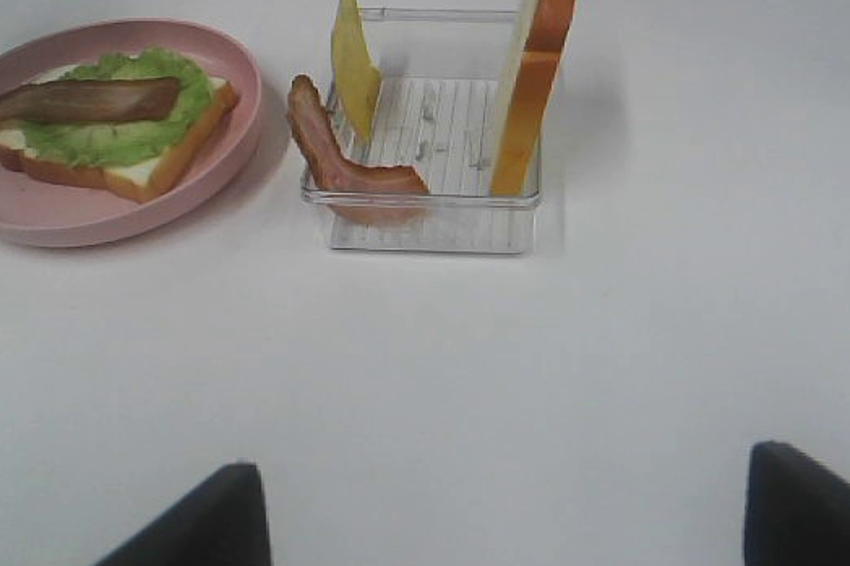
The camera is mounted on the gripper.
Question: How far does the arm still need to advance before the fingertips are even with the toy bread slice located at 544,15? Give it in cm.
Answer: approx. 33.2 cm

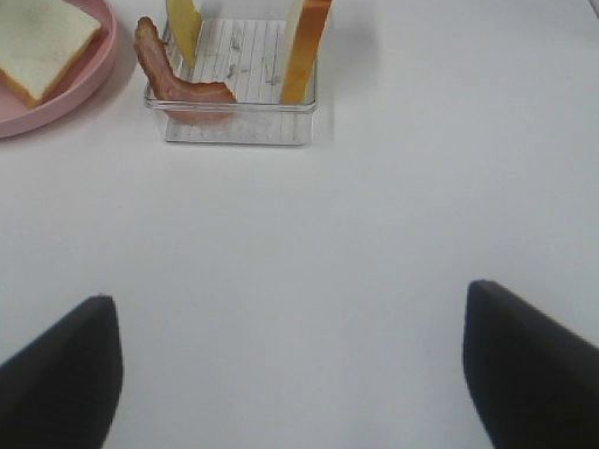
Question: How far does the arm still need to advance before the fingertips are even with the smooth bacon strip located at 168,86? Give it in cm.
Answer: approx. 34.6 cm

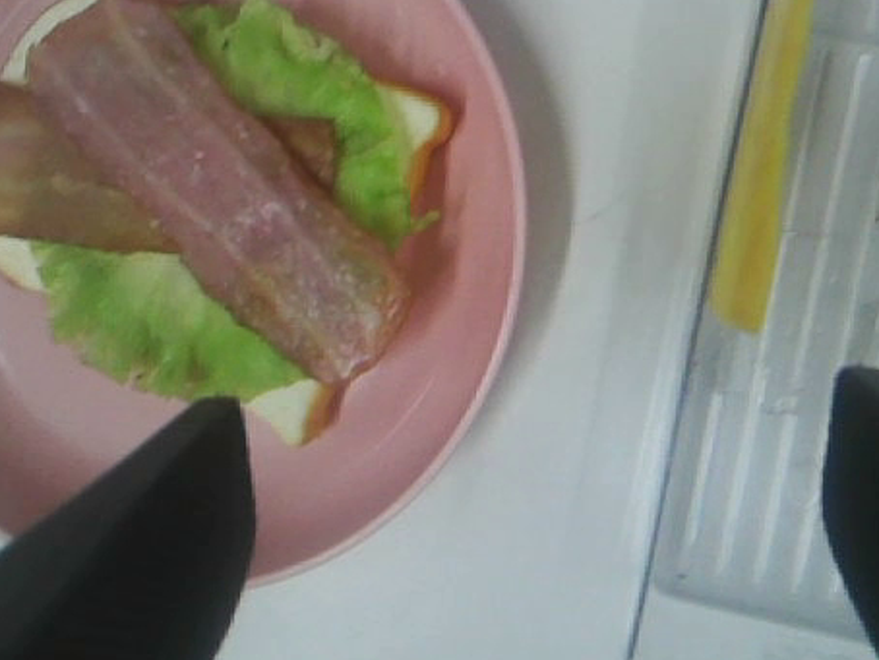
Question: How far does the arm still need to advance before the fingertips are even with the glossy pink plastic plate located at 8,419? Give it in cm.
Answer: approx. 16.4 cm

